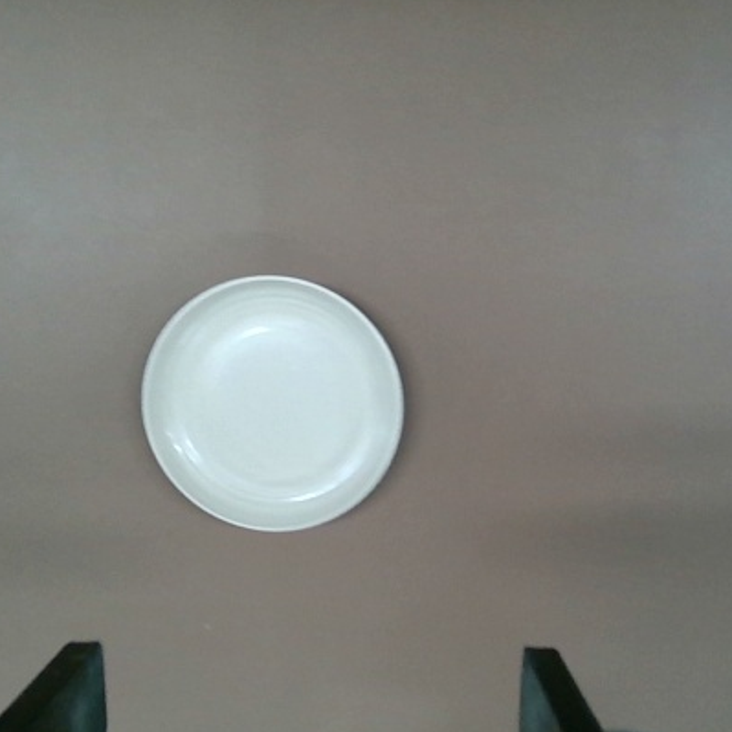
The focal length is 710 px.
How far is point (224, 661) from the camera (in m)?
0.607
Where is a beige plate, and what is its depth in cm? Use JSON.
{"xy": [272, 402], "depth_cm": 56.1}
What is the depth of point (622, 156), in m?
0.525
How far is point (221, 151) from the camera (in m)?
0.535
